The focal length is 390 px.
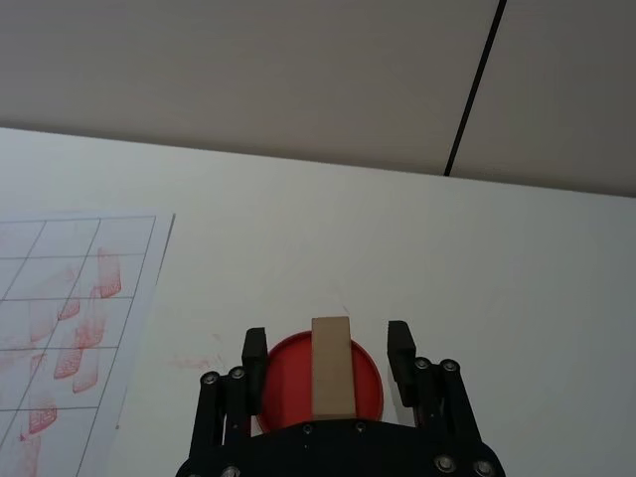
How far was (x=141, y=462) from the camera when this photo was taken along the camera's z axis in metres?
0.215

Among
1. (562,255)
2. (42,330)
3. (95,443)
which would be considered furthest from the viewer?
(562,255)

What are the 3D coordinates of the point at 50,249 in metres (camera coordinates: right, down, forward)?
(-0.197, 0.008, 0.286)

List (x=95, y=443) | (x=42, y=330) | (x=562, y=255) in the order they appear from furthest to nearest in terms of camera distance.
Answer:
(x=562, y=255), (x=42, y=330), (x=95, y=443)

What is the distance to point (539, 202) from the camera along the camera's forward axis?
0.312 m

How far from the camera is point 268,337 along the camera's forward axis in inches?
10.05

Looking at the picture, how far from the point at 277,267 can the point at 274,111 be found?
0.130 meters

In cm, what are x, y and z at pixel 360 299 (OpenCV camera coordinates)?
(2.9, 4.2, 26.9)

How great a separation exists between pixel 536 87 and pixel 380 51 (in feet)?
0.365

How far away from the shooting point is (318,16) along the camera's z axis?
25.7 cm

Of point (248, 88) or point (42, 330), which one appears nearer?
point (42, 330)

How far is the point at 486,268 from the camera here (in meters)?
0.281

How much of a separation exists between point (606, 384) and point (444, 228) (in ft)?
0.461

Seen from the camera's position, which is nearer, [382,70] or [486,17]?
[486,17]

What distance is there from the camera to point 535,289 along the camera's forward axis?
27.2cm

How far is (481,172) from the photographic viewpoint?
33.0 cm

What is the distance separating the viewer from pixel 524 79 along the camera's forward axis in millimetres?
265

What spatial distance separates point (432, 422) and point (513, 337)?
14.9 centimetres

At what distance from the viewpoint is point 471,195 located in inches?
12.45

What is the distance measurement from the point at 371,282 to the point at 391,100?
137mm

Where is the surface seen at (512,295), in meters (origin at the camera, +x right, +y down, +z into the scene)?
(0.135, 0.039, 0.270)

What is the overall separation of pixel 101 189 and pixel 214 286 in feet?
0.438
